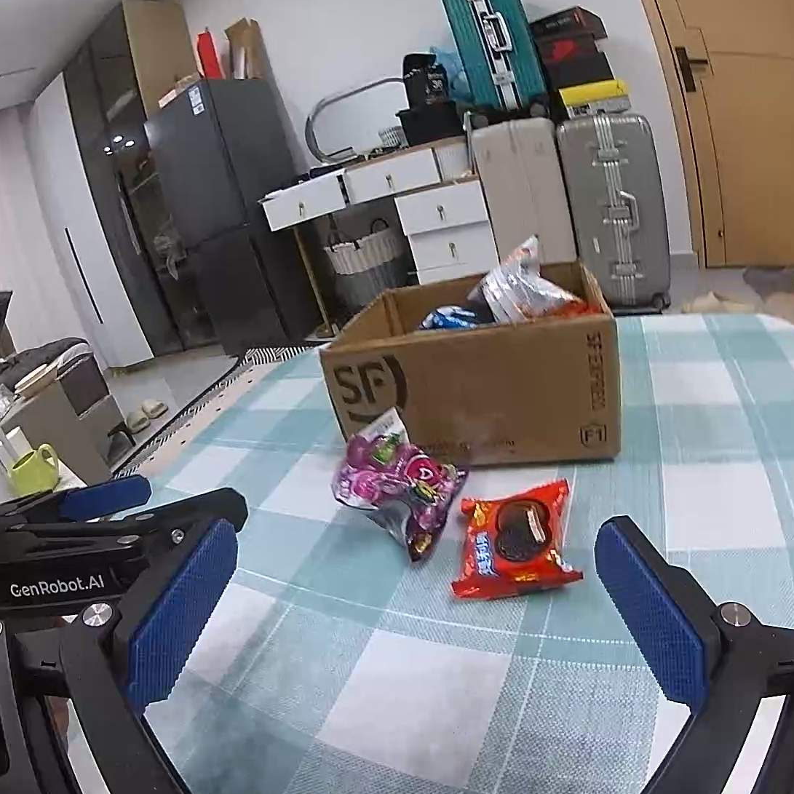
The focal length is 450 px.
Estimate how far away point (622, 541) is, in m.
0.091
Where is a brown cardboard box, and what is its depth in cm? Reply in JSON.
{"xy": [490, 389], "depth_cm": 27.2}
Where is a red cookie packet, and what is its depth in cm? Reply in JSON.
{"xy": [516, 542], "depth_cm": 21.1}
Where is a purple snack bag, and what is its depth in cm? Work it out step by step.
Pixel: (399, 487)
Endpoints: (348, 441), (447, 520)
Size in the image = sqrt((447 - 348)^2 + (520 - 441)^2) = 127 px
True size ≈ 7.8 cm
Distance from the camera = focal length * true size / size in the image = 450 * 7.8 / 127 = 27.6 cm
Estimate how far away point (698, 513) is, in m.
0.219
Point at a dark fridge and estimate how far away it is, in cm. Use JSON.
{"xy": [221, 215], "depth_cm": 197.2}
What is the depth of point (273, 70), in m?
1.984
